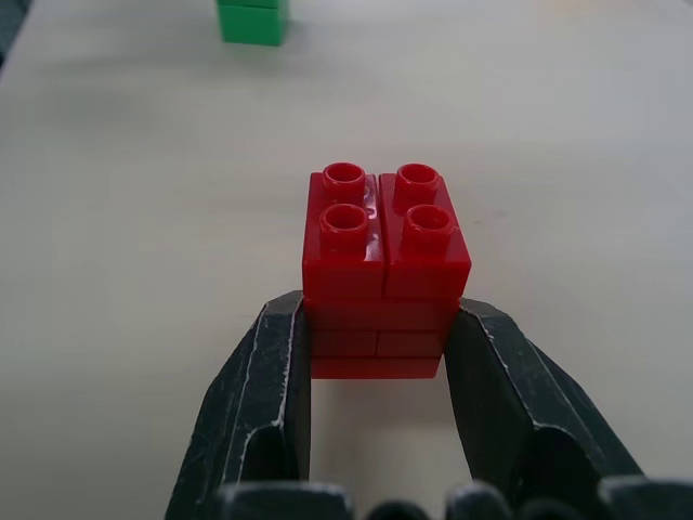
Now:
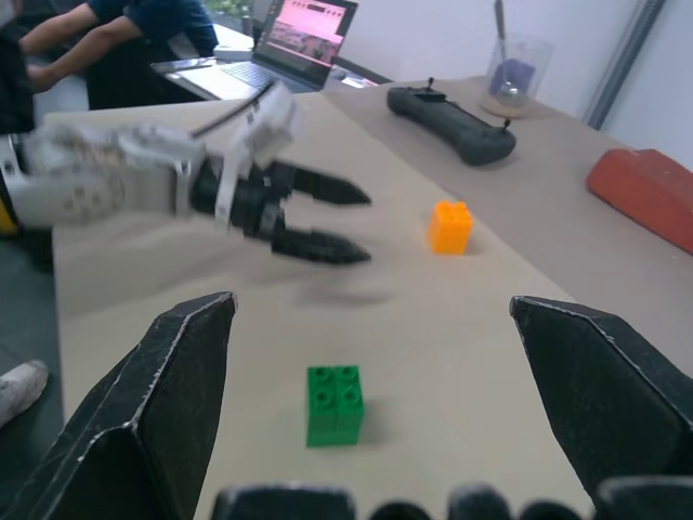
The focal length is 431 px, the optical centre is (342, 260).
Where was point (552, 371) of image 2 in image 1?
on the gripper
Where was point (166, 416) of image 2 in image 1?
on the gripper
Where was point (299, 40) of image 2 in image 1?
out of view
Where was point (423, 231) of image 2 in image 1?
out of view
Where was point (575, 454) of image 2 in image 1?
on the gripper
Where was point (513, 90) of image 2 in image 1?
out of view
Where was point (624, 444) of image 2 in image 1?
on the gripper
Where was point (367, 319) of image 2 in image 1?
[408, 34]
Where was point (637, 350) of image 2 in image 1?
on the gripper
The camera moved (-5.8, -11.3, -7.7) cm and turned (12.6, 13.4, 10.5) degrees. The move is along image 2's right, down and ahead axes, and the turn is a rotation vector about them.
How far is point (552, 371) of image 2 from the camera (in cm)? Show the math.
In image 1: it moves with the camera, so can't triangulate
Depth by eye ~ 8.6 cm
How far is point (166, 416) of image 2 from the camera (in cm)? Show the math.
In image 1: it moves with the camera, so can't triangulate
Depth by eye ~ 6.3 cm
